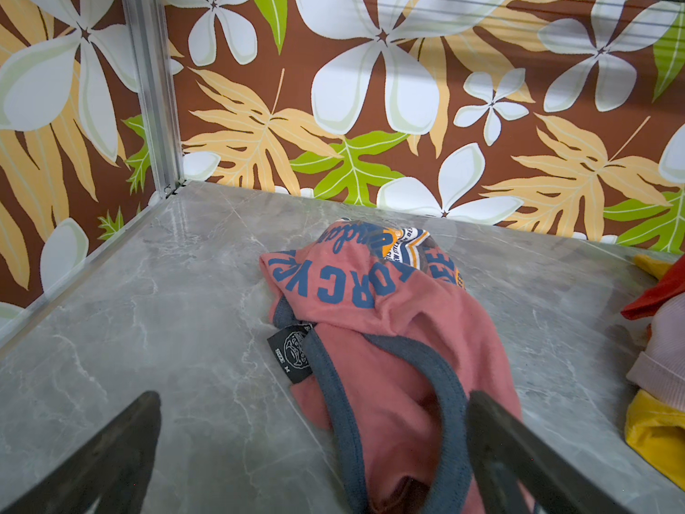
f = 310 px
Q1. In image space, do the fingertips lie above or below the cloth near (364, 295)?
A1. below

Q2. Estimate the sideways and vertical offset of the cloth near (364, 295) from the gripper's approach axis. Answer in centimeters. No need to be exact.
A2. 4 cm to the right and 5 cm down

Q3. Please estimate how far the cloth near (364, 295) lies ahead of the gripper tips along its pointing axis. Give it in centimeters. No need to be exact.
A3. roughly 13 cm

